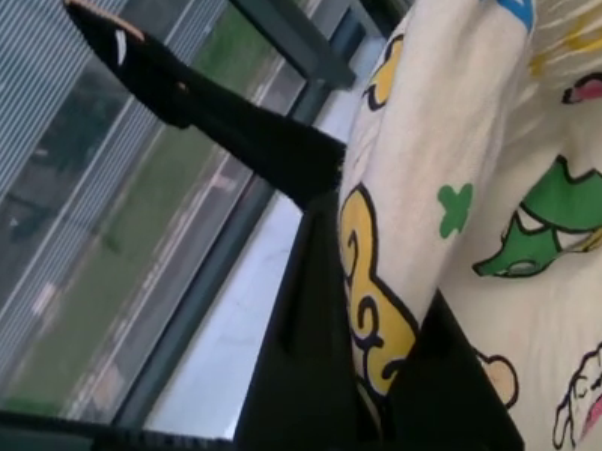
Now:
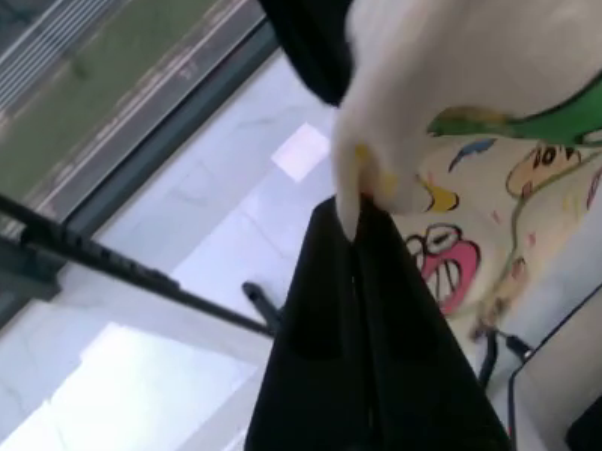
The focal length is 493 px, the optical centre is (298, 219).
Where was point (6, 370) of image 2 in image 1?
out of view
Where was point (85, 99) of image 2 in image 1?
[123, 256]
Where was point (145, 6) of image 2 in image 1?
[157, 161]
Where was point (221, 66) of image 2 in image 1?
[237, 190]
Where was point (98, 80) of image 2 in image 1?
[131, 236]
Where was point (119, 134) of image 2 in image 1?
[160, 277]
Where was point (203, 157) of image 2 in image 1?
[240, 278]
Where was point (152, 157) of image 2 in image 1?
[194, 290]
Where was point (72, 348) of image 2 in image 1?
out of view
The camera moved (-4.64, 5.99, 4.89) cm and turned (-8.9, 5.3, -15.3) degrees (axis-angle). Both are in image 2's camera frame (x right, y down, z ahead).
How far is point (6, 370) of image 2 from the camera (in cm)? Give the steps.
Match in image 1: out of view, so can't triangulate
Depth by eye: about 142.2 cm
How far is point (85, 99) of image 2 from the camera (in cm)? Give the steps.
Match in image 1: (123, 256)
Lens distortion: small
With the camera's turn undone = (123, 256) rotated by (8.9, -5.3, 15.3) degrees = (75, 124)
Disparity in y = 124 - 99 = 25 px
Pixels from centre = 124 - 219 = -95 px
Depth = (focal length * move down - pixels from centre * move ahead) / disparity = (493 * 5.99 - (-95) * 4.89) / 25 = (2953.07 - (-464.55)) / 25 = 3417.62 / 25 = 136.7 cm
